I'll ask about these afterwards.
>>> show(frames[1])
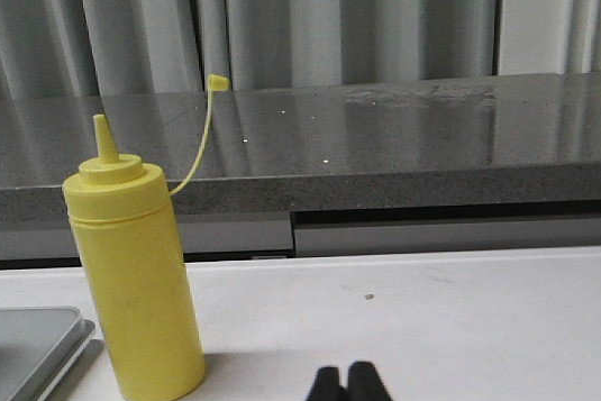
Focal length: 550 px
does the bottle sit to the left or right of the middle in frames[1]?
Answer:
Left.
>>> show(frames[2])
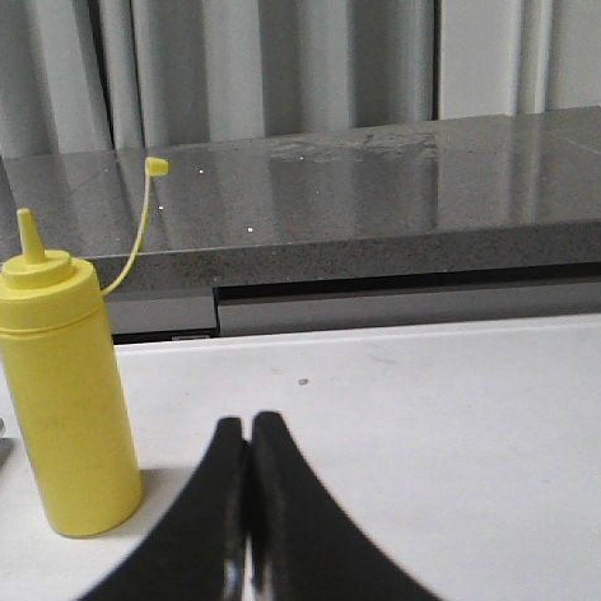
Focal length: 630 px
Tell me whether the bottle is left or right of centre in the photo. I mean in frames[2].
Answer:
Left.
